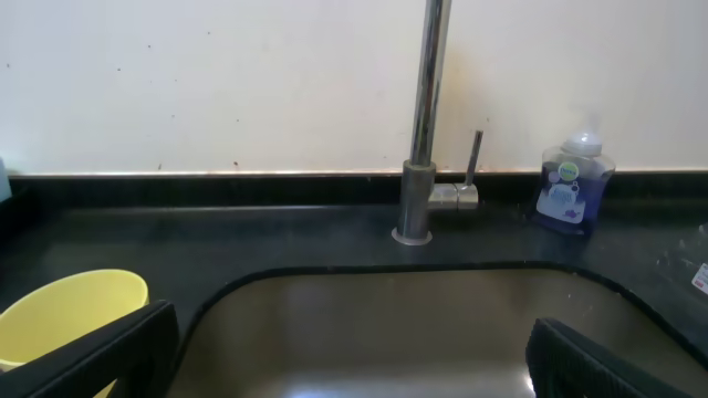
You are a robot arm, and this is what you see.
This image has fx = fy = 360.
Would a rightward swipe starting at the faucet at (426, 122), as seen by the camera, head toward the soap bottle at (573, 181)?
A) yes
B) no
A)
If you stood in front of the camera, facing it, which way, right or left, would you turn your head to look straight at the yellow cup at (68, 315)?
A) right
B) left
A)
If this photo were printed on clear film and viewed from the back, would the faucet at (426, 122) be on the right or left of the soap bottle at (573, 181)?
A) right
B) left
A)
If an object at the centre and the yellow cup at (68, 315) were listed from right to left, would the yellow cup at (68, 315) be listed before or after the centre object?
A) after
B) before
A)
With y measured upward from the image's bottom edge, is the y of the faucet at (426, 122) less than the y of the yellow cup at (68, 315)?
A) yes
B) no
B)
